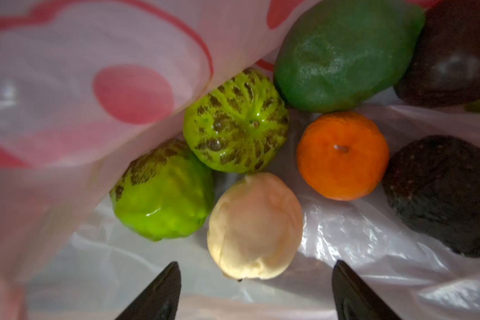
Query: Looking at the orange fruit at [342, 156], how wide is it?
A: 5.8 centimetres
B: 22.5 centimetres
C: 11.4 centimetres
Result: A
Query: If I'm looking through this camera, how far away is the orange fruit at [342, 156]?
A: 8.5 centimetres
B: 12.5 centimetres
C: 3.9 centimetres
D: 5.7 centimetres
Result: B
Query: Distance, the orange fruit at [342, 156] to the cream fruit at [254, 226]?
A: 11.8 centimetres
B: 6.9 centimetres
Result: B
